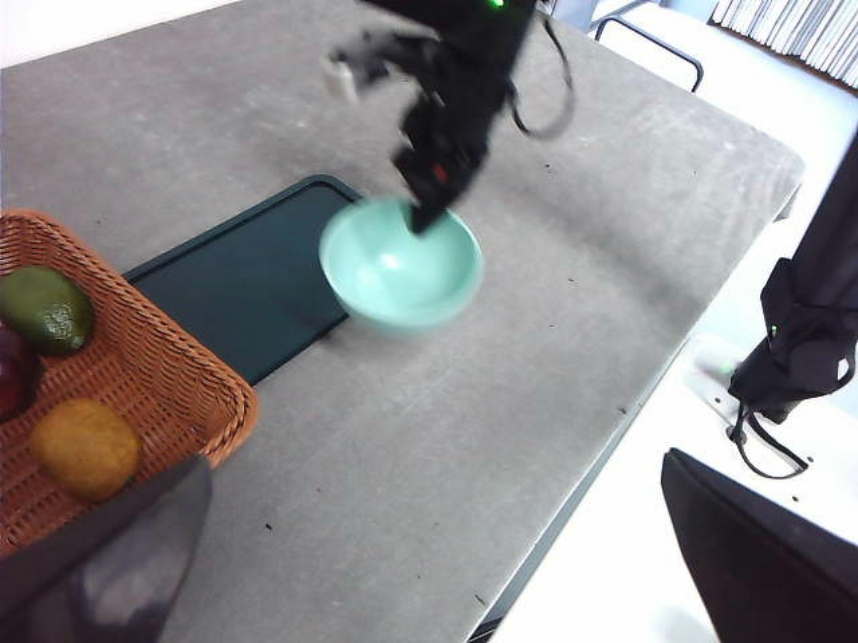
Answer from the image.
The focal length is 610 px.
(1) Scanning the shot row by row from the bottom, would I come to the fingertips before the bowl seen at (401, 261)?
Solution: yes
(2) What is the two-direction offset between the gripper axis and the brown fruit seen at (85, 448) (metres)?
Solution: 0.229 metres left, 0.143 metres down
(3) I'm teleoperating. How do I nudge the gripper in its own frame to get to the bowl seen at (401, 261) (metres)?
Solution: 0.035 metres left, 0.068 metres down, 0.418 metres forward
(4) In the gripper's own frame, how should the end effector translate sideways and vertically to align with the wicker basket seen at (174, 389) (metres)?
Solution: 0.200 metres left, 0.137 metres down
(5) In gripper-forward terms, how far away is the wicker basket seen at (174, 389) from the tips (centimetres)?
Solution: 30.8 centimetres
